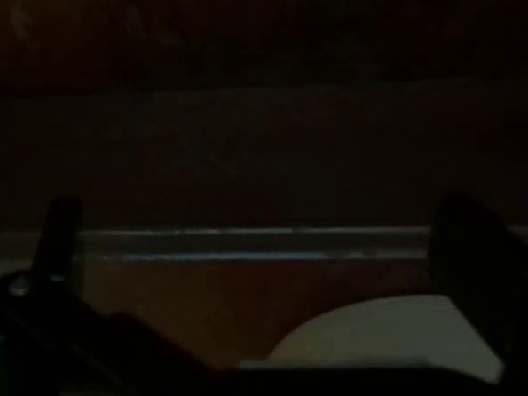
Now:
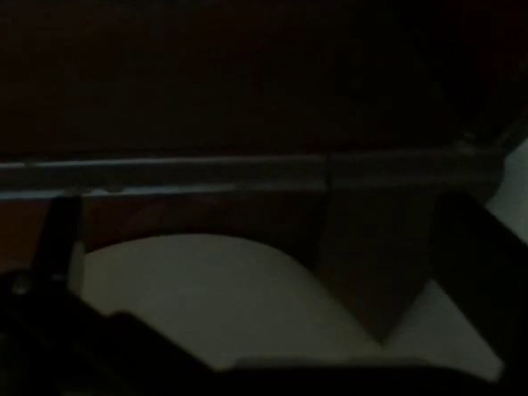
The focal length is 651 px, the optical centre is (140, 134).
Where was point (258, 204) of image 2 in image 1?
hidden
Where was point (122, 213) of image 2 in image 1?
[376, 277]
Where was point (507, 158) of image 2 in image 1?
out of view
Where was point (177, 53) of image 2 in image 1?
[411, 135]
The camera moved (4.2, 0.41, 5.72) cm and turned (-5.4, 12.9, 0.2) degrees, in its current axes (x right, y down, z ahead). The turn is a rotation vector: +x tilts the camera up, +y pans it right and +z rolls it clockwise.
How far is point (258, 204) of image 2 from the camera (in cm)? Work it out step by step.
In image 1: hidden, so can't triangulate
Depth by eye ≈ 24.5 cm
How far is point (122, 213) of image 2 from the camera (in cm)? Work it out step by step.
In image 1: (376, 277)
Lens distortion: small
With the camera's turn undone = (376, 277) rotated by (5.4, -12.9, -0.2) degrees = (218, 207)
Shift in x = 218 - 122 = 96 px
Pixels from centre = 218 - 140 = 78 px
Depth = (focal length · move right - pixels from centre · move ahead) / shift = (651 · 4.2 - 78 · 5.72) / 96 = (2734.2 - 446.16) / 96 = 2288.04 / 96 = 23.8 cm
